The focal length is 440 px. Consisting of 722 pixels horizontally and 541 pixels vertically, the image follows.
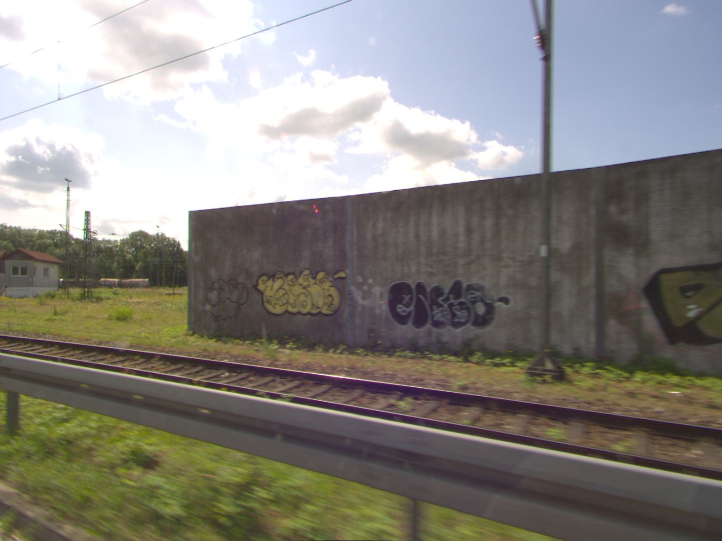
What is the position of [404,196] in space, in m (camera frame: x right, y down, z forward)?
(1.13, -1.83, 11.57)

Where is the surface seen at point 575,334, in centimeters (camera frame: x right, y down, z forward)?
(453, 131, 957)

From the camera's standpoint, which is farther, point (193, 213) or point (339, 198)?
point (193, 213)

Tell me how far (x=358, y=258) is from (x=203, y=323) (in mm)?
5967

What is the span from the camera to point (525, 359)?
31.2 feet

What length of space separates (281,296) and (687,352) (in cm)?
974

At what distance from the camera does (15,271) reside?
6137 cm

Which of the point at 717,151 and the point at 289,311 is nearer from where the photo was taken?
the point at 717,151

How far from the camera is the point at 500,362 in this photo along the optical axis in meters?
9.48

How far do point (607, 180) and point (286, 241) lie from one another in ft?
27.1

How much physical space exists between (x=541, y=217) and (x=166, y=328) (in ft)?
42.4

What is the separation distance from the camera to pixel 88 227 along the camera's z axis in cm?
4500

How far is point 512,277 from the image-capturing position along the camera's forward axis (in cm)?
1022

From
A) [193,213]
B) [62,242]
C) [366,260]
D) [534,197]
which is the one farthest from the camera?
[62,242]

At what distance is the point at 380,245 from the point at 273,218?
11.9 feet

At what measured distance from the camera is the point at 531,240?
1005 cm

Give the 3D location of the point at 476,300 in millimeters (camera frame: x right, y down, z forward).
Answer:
(2726, 697, 10598)

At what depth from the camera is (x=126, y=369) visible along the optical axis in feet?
25.8

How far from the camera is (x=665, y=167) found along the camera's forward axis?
347 inches

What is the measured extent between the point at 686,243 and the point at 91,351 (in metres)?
13.5

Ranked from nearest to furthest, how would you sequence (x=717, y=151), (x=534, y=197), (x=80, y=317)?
(x=717, y=151), (x=534, y=197), (x=80, y=317)

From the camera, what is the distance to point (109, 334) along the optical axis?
14.2 meters

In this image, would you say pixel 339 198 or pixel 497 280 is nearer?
pixel 497 280
